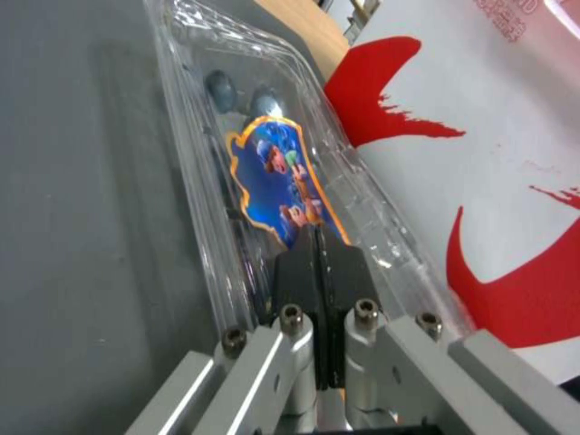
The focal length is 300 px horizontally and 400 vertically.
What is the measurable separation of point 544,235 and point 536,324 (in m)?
0.056

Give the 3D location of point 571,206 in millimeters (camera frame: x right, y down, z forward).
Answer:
(209, -7, 214)

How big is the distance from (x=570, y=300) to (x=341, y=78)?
0.827 feet

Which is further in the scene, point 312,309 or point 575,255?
point 575,255

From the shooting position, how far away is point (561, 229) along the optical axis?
22.0 cm

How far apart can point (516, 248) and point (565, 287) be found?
0.037 m

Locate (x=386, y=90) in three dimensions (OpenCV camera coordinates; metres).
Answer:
(0.098, -0.097, 0.294)

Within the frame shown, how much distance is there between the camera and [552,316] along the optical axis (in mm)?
231

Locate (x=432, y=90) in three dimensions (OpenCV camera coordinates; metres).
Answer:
(0.130, -0.088, 0.265)

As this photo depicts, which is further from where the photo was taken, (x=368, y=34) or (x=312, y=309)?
(x=368, y=34)

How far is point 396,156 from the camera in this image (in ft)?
0.967

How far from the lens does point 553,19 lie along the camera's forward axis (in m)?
0.207

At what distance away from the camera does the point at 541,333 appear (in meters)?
0.236

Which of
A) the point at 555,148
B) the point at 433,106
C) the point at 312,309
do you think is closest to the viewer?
the point at 312,309

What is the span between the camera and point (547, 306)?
9.11 inches

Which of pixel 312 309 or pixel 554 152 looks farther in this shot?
pixel 554 152

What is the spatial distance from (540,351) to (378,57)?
0.800ft

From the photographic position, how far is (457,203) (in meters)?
0.260

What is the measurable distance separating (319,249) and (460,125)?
19.3 cm

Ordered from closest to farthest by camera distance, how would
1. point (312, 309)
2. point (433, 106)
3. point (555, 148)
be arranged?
1. point (312, 309)
2. point (555, 148)
3. point (433, 106)

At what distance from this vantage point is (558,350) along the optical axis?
0.760 feet

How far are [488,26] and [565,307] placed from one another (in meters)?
0.177

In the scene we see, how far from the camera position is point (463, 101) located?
24.9cm
